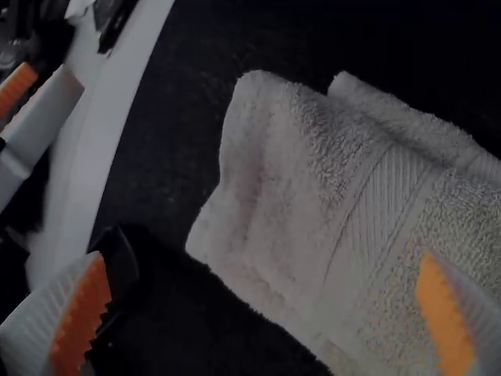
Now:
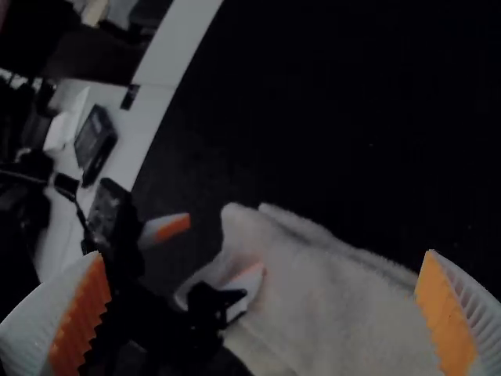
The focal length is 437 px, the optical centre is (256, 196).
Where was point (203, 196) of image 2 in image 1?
[251, 55]
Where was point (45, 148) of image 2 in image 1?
[67, 15]
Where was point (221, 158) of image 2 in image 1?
[279, 1]
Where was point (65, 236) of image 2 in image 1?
[81, 112]
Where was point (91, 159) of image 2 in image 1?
[110, 18]
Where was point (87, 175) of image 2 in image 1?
[105, 37]
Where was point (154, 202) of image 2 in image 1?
[181, 65]
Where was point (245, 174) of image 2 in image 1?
[317, 23]
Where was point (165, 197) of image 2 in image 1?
[196, 57]
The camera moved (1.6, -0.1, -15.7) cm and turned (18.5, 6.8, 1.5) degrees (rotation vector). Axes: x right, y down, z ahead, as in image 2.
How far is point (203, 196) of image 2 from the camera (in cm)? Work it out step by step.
Same point in image 1: (251, 55)
Lens distortion: too large to triangulate
Depth by eye: about 45.3 cm
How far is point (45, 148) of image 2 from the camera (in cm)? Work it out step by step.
Same point in image 1: (67, 15)
Lens distortion: too large to triangulate
Depth by eye: about 95.4 cm
